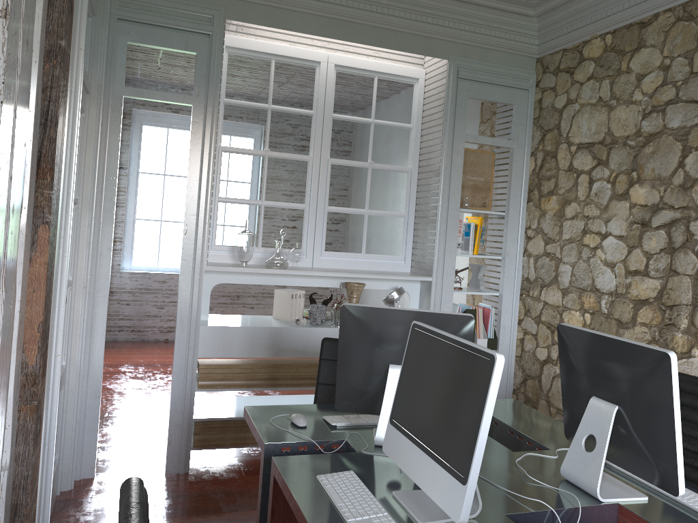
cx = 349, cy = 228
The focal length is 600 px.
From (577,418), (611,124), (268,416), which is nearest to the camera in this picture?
(577,418)

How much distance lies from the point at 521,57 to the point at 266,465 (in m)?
3.28

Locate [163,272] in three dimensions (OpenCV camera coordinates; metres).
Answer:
(-2.20, 0.53, 7.18)

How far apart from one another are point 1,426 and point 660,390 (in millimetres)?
1772

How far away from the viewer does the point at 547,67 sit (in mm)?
4135

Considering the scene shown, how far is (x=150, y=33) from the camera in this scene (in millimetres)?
3392

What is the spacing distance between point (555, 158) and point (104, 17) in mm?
2845

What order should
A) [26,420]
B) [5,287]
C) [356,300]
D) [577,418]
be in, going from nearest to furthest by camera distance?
[5,287] < [26,420] < [577,418] < [356,300]

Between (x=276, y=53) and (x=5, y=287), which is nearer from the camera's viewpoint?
(x=5, y=287)

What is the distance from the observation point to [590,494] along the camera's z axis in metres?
1.85

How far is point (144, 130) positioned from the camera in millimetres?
7090

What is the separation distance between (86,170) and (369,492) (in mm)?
2299

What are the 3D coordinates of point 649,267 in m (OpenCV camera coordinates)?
(1.59, 0.21, 3.20)

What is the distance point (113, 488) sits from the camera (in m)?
3.24

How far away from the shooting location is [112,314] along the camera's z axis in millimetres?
6888

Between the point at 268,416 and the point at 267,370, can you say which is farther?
the point at 267,370

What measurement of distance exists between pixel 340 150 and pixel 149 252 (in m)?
3.86

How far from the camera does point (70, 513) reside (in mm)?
2951

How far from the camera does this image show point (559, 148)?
3.94m

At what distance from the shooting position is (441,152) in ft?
13.2

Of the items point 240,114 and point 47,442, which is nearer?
point 47,442

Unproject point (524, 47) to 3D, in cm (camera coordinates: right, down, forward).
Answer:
(120, -124, 413)

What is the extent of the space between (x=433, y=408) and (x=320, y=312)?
2.25 meters
